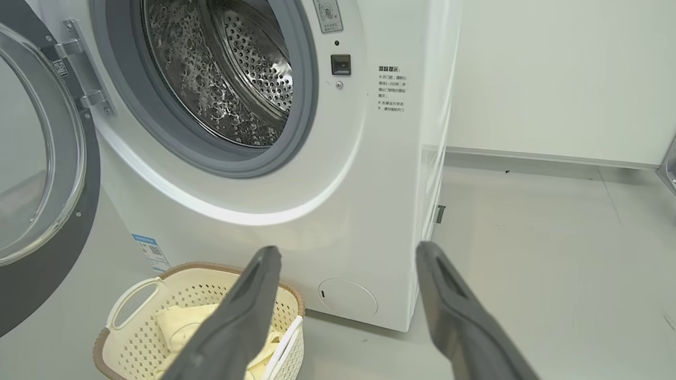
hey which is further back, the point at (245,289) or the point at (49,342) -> The point at (49,342).
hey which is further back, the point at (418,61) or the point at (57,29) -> The point at (57,29).
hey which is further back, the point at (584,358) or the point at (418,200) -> The point at (584,358).
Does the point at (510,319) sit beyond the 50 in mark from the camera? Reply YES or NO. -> NO.
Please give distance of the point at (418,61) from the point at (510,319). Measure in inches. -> 20.6 in.
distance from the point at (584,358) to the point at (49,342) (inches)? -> 39.2 in.
